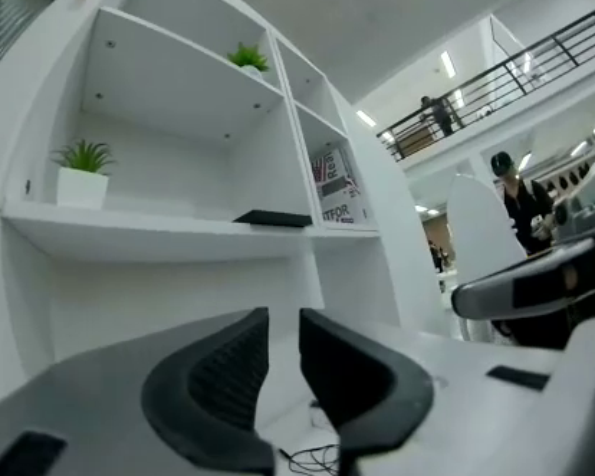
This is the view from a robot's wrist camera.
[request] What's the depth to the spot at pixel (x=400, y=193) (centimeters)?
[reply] 189.9cm
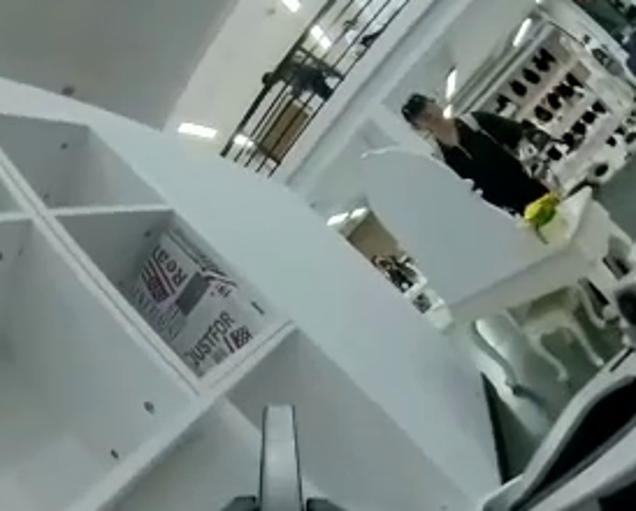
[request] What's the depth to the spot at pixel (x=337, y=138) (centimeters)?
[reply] 443.3cm
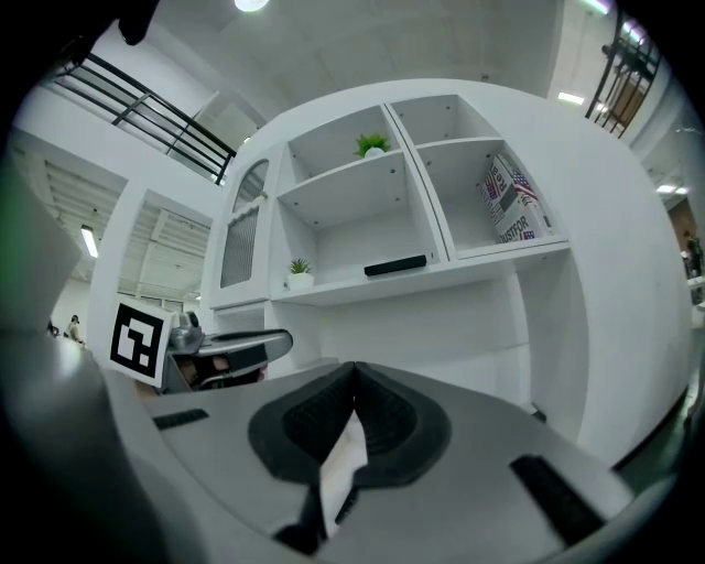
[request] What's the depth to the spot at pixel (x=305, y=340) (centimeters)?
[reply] 48.9cm
